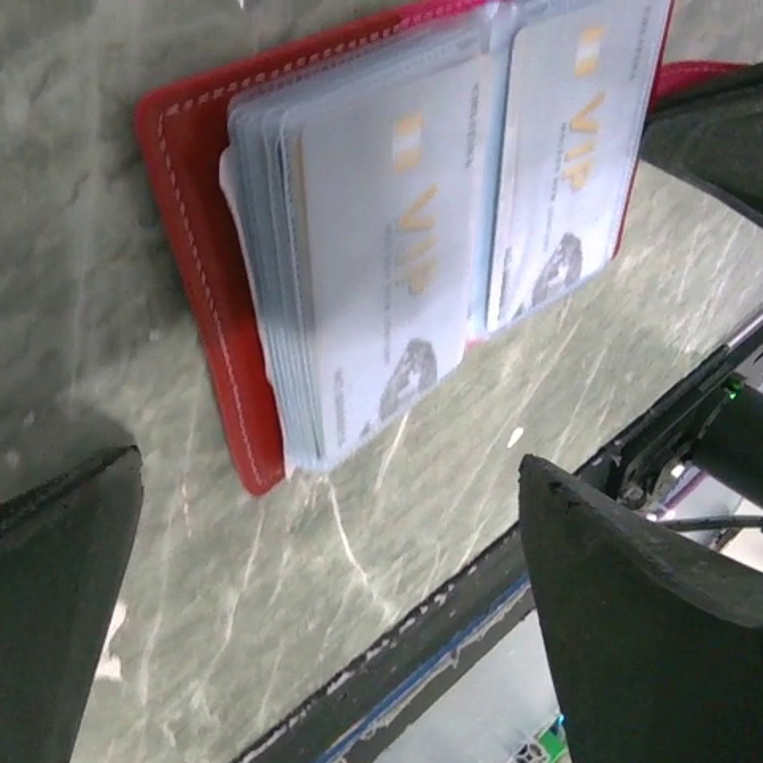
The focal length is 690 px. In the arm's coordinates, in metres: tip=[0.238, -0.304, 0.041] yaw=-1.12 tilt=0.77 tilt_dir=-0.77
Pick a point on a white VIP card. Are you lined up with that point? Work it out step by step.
White VIP card: pixel (393, 151)
Going straight down, the gripper lands at: (256, 408)
Error right in the picture ≈ 0.029 m
Error up in the picture ≈ 0.059 m
Picture right, in the arm's axes = (cos(yaw), sin(yaw)) = (cos(-1.12), sin(-1.12)) = (0.436, -0.900)
Picture up, in the arm's axes = (-sin(yaw), cos(yaw)) = (0.900, 0.436)
Move = error right × picture right + error up × picture up = 0.029 × (0.436, -0.900) + 0.059 × (0.900, 0.436) = (0.066, 0.000) m
Goal = tip + move = (0.238, -0.304) + (0.066, 0.000) = (0.304, -0.304) m
Length of the move = √(0.066² + 0.000²) = 0.066 m
Lined up (within 0.02 m)? 0.066 ≥ 0.02, so no
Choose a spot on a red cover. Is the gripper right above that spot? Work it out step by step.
Red cover: pixel (182, 110)
Going straight down, the gripper lands at: (256, 408)
Error right in the picture ≈ -0.010 m
Error up in the picture ≈ 0.071 m
Picture right, in the arm's axes = (cos(yaw), sin(yaw)) = (cos(-1.12), sin(-1.12)) = (0.436, -0.900)
Picture up, in the arm's axes = (-sin(yaw), cos(yaw)) = (0.900, 0.436)
Move = error right × picture right + error up × picture up = -0.010 × (0.436, -0.900) + 0.071 × (0.900, 0.436) = (0.060, 0.040) m
Goal = tip + move = (0.238, -0.304) + (0.060, 0.040) = (0.298, -0.264) m
Length of the move = √(0.060² + 0.040²) = 0.072 m
Lined up (within 0.02 m)? 0.072 ≥ 0.02, so no
